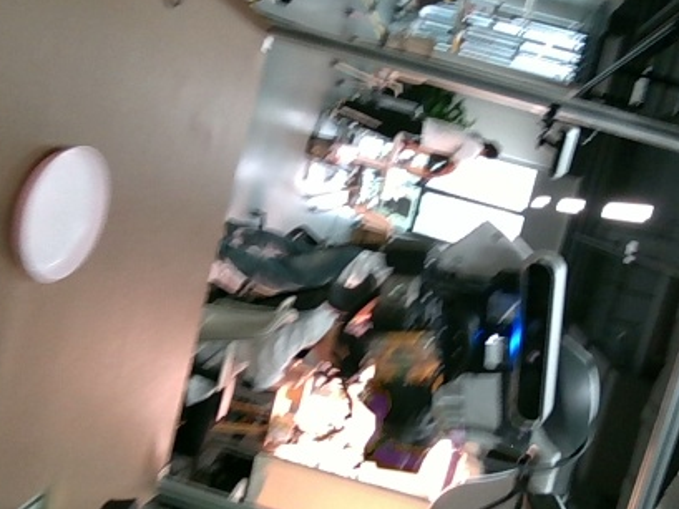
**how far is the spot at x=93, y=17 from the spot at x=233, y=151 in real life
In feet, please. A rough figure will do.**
2ft

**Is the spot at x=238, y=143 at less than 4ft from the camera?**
No

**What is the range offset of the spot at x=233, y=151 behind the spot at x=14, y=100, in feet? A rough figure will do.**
3ft

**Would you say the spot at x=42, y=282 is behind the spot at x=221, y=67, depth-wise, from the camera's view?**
No

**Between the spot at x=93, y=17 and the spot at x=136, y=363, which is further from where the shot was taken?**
The spot at x=136, y=363

